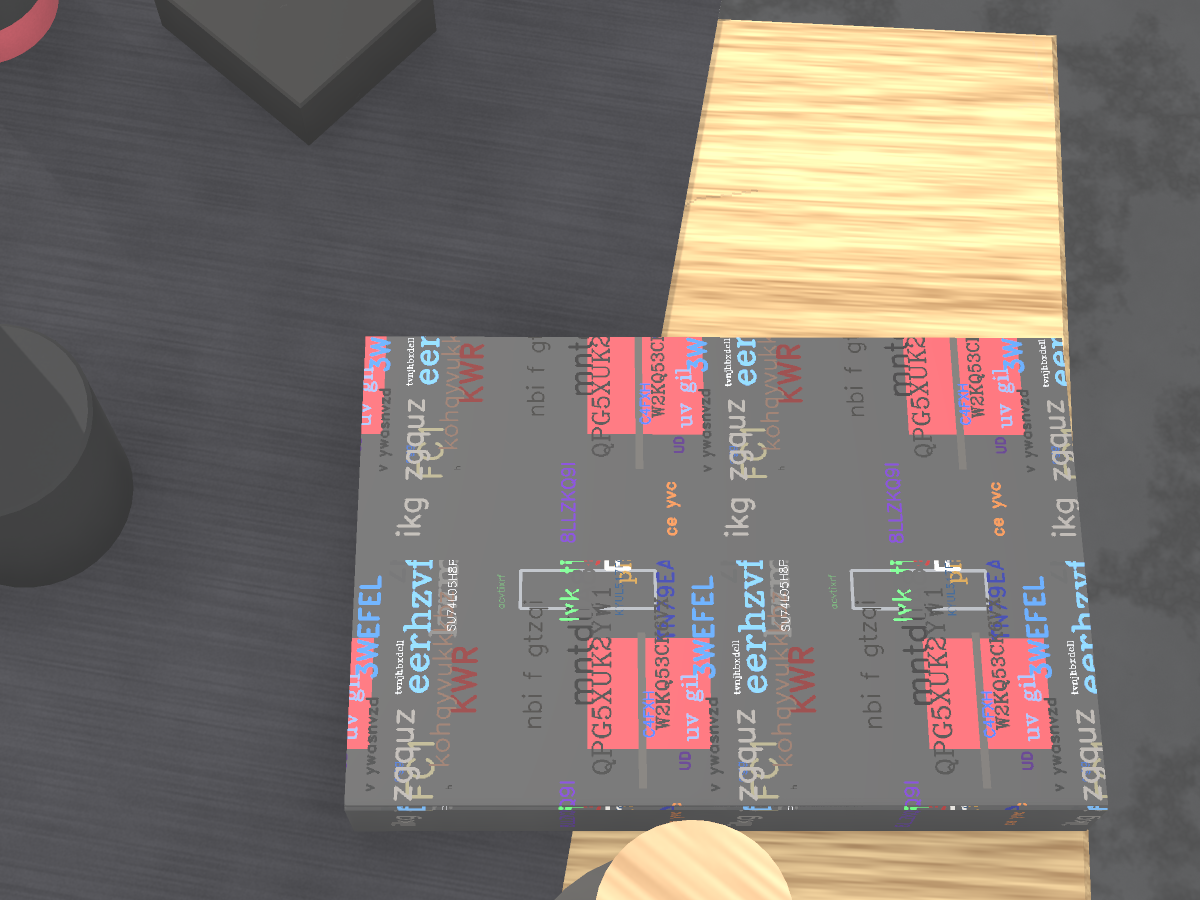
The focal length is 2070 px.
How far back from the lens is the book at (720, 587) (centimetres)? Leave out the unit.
54.7

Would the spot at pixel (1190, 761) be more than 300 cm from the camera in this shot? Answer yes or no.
No.

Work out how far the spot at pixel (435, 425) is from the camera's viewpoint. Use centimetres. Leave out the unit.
56.4

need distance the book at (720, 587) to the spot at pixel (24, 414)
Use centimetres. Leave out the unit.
18.6

